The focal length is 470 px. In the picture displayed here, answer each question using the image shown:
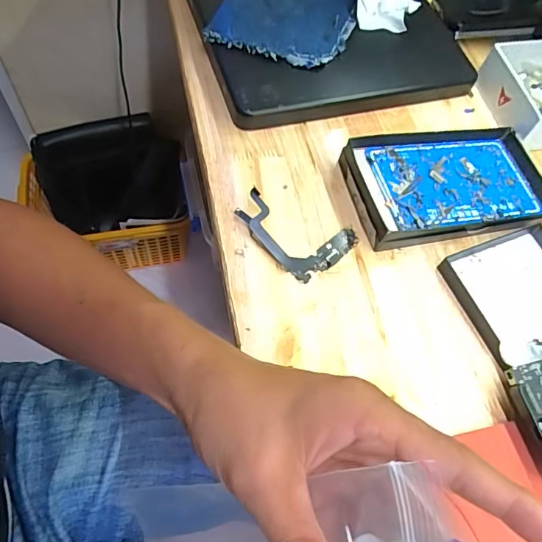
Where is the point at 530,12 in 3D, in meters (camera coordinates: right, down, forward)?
(0.311, -0.310, 0.569)

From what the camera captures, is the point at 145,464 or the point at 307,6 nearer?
the point at 145,464

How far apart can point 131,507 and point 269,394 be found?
276 millimetres

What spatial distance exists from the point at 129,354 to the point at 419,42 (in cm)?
43.1

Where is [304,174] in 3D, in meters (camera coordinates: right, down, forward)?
(0.030, -0.086, 0.420)

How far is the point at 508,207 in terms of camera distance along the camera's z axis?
0.41m

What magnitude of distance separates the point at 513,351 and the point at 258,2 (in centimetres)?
39.5

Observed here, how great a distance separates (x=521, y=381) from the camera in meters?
0.33

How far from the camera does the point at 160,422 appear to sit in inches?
15.83

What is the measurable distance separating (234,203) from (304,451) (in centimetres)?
24.9

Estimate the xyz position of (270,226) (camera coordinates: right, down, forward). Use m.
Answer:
(0.000, -0.037, 0.386)

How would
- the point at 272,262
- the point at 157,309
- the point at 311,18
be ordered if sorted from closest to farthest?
the point at 157,309 → the point at 272,262 → the point at 311,18

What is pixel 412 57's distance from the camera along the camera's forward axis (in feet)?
1.54

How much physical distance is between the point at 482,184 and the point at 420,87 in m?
0.12

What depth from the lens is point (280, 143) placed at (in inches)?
16.95

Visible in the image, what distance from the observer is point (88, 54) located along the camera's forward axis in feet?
2.76

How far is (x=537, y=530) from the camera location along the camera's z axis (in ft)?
0.56

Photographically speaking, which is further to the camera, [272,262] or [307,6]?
[307,6]

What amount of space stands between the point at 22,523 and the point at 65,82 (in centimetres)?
75.8

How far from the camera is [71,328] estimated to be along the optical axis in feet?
0.90

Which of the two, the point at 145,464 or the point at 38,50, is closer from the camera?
the point at 145,464

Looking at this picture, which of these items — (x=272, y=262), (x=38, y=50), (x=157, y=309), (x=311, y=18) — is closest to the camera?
(x=157, y=309)

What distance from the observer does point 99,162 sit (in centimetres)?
94.6
